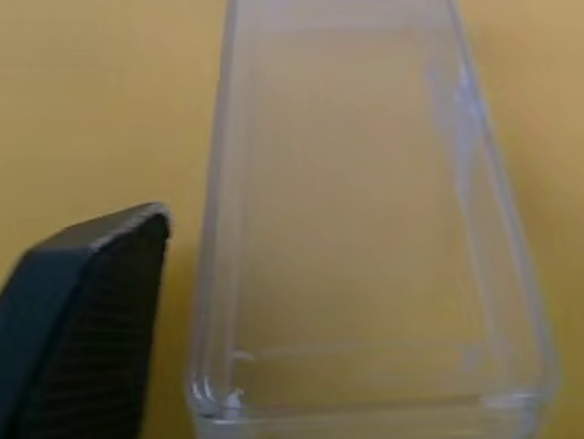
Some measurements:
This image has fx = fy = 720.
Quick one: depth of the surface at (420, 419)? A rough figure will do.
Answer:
8cm.
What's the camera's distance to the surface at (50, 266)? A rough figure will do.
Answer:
7cm.
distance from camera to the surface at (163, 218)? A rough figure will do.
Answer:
10cm.
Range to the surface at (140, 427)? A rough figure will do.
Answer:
9cm.
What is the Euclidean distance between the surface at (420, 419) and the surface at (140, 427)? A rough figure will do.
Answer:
3cm.
